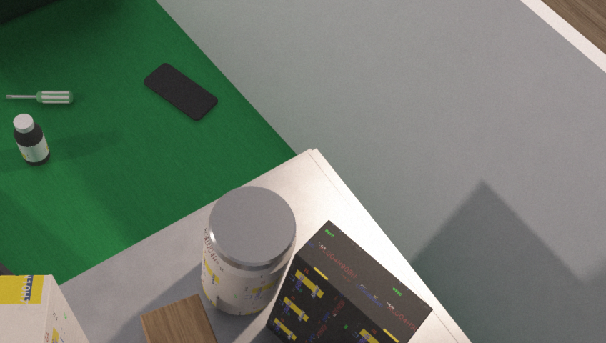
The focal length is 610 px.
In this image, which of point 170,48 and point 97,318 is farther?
point 170,48

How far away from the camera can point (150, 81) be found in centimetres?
121.3

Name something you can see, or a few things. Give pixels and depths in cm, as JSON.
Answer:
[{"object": "screwdriver", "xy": [48, 96], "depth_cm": 114.1}, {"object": "jar", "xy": [246, 249], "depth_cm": 47.2}, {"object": "bottle", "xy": [31, 140], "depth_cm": 102.6}, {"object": "phone", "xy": [181, 91], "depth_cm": 121.3}]

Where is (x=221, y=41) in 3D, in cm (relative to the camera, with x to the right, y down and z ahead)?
(-16.0, -25.3, 119.3)

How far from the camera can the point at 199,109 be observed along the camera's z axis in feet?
3.936

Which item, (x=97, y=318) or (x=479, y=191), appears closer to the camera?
(x=97, y=318)

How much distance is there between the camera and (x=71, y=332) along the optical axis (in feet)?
1.423

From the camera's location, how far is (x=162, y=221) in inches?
42.59

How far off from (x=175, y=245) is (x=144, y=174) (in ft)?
1.807

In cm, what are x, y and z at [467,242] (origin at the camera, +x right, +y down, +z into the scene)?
(24.7, 10.6, 91.4)

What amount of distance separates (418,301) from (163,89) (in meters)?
0.904

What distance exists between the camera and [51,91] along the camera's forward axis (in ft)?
3.767

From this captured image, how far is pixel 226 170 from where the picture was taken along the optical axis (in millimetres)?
1153

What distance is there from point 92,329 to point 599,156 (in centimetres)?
53.9

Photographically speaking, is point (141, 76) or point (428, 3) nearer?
point (428, 3)

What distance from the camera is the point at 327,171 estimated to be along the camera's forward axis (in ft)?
2.197

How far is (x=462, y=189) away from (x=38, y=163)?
733mm

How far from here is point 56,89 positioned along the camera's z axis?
117.8 cm
